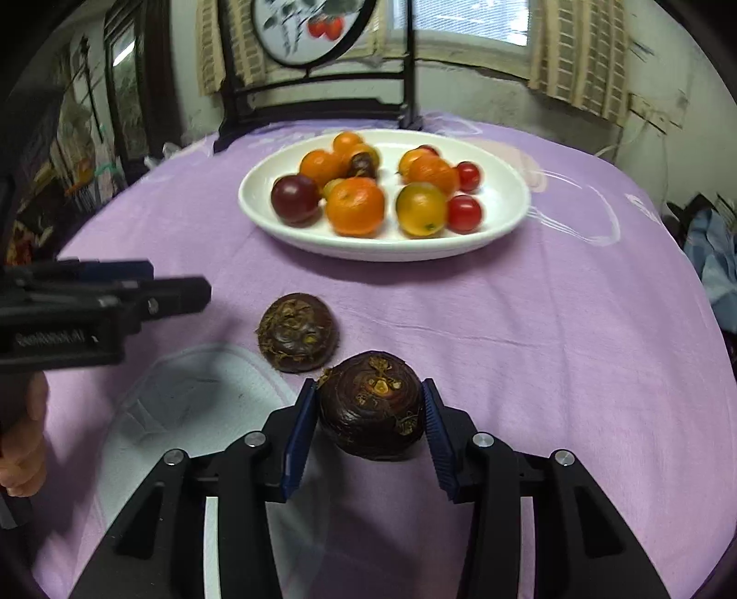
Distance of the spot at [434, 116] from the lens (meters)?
~0.427 meters

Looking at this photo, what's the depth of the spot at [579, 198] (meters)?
~0.243 meters

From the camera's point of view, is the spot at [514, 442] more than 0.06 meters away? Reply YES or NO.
YES

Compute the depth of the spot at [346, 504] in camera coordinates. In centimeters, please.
~10.1 centimeters

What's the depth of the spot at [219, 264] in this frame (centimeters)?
~19.6 centimeters

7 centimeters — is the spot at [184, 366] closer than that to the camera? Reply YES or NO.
NO

